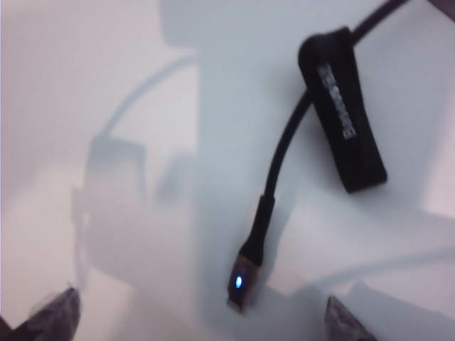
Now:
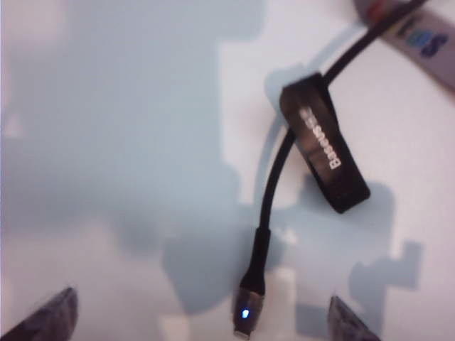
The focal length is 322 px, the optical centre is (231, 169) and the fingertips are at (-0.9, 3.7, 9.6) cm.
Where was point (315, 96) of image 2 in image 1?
[336, 53]
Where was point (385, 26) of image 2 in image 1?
out of view
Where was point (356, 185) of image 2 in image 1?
[371, 162]
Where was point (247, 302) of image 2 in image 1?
[241, 270]
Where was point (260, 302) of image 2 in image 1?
[255, 272]
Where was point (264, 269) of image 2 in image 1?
[264, 240]
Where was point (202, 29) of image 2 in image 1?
out of view
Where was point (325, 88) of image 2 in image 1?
[350, 46]
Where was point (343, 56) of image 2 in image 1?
[376, 11]
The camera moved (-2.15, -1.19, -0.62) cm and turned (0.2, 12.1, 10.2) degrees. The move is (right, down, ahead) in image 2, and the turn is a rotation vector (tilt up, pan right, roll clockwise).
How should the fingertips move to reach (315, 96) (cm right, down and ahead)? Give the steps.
Same point in image 1: (336, 53)
Lens distortion: small
With the camera's turn undone = (336, 53) rotated by (-0.2, -12.1, -10.2) degrees = (244, 48)
Disparity in x = 244 − 315 = -71 px
Pixels from centre = 244 − 231 = 13 px
Depth = (focal length × move right − pixels from centre × move ahead) ÷ disparity = (322 × (-2.15) − 13 × (-0.62)) ÷ (-71) = (-692.3 − (-8.06)) ÷ (-71) = -684.24 ÷ (-71) = 9.6 cm
Right of the camera = (x − centre x) × depth ÷ focal length = (315 − 231) × 9.6 ÷ 322 = 2.5 cm
Down from the camera = (y − centre y) × depth ÷ focal length = (96 − 169) × 9.6 ÷ 322 = -2.2 cm
Offset = (right, down, depth) − fingertips = (2.5, -2.2, 9.6) − (-0.9, 3.7, 9.6) = (3.4, -5.9, 0.0) cm
If I closed now, would that point be between the fingertips? no
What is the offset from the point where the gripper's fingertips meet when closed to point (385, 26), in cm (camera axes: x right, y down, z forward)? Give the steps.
Same point in image 1: out of view, so can't triangulate
Estimated depth ≈ 10.3 cm
Right of the camera = (x − centre x) × depth ÷ focal length = (385 − 231) × 10.3 ÷ 322 = 4.9 cm
Down from the camera = (y − centre y) × depth ÷ focal length = (26 − 169) × 10.3 ÷ 322 = -4.6 cm
Offset = (right, down, depth) − fingertips = (4.9, -4.6, 10.3) − (-0.9, 3.7, 9.6) = (5.8, -8.3, 0.7) cm
If I closed now, would that point be between the fingertips? no
